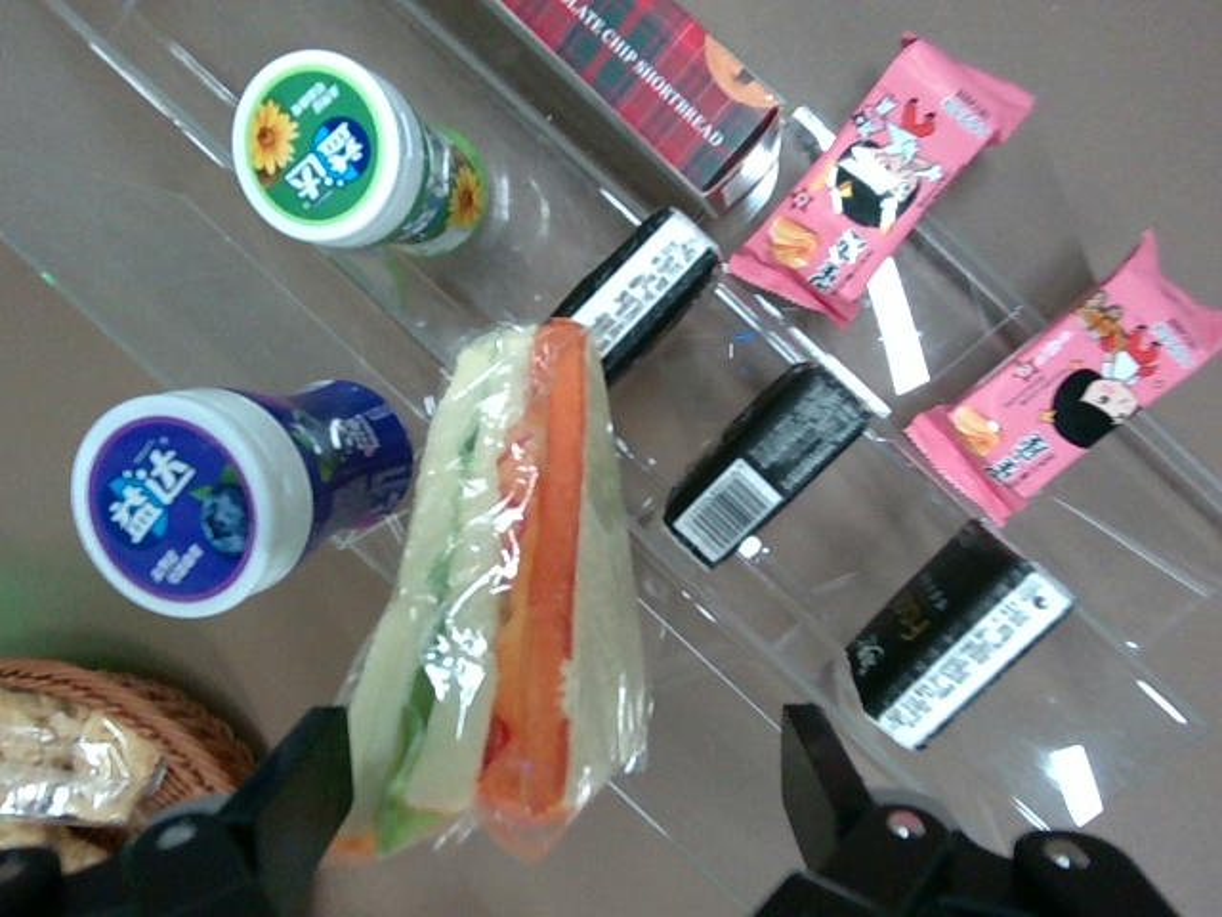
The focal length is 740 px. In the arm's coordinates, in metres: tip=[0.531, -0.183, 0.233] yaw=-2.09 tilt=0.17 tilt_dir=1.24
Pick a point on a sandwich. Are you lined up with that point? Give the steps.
Sandwich: at (516, 593)
Spot straight below the gripper: (573, 712)
Error right in the image ≈ -0.015 m
Error up in the image ≈ 0.022 m
Image right, in the arm's axes = (cos(yaw), sin(yaw)) = (cos(-2.09), sin(-2.09)) = (-0.496, -0.868)
Image up, in the arm's axes = (-sin(yaw), cos(yaw)) = (0.868, -0.496)
Move = error right * image right + error up * image up = -0.015 * (-0.496, -0.868) + 0.022 * (0.868, -0.496) = (0.027, 0.002) m
New position = tip + move = (0.531, -0.183) + (0.027, 0.002) = (0.558, -0.181) m
Length of the move = sqrt(0.027^2 + 0.002^2) = 0.027 m
Lined up (within 0.02 m)? 0.027 >= 0.02, so no
